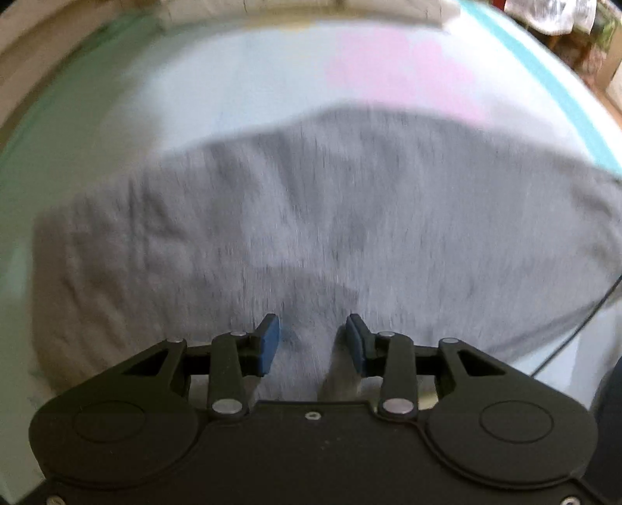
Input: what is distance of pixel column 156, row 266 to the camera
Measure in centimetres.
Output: 16 cm
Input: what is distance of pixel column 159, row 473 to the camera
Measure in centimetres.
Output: 4 cm
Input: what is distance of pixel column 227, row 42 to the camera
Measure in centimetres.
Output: 35 cm
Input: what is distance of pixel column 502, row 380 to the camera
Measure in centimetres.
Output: 6 cm
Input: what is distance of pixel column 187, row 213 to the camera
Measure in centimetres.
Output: 17 cm
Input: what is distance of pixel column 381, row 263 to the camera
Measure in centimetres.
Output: 16 cm
